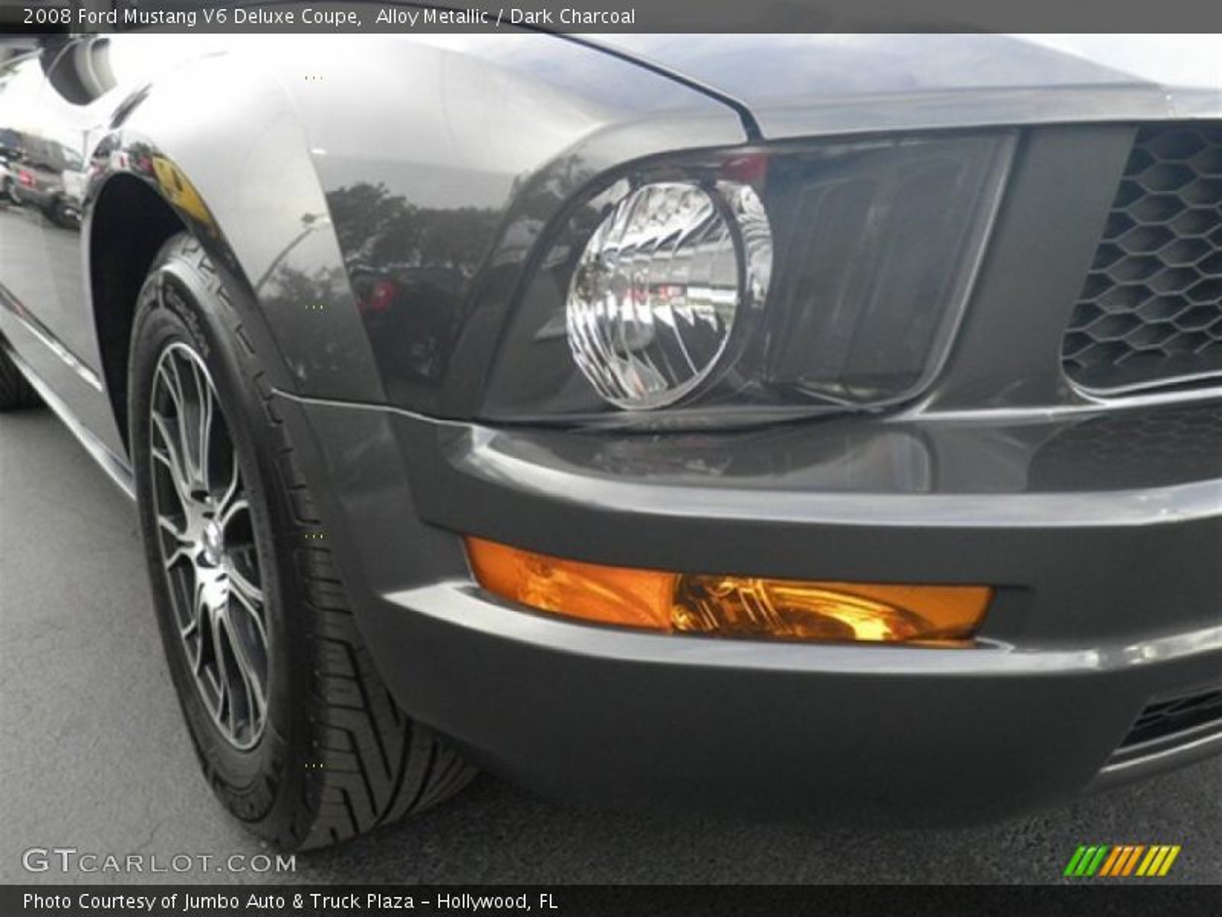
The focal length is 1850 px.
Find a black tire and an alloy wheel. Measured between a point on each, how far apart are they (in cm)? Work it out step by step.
Black tire: pixel (303, 610), depth ≈ 176.4 cm
Alloy wheel: pixel (210, 544), depth ≈ 205.3 cm
Difference in the image plane ≈ 16.0 cm
Depth difference = 205.3 − 176.4 = 28.9 cm
Total distance = √(difference in the image plane² + depth difference²) = √(16.0² + 28.9²) = 33.0 cm
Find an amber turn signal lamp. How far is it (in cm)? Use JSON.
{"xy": [727, 602], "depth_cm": 156.6}
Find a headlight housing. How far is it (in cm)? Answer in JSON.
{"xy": [753, 283], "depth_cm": 156.7}
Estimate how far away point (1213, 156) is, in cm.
161.5
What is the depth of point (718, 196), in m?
1.56
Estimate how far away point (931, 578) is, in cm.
152.4
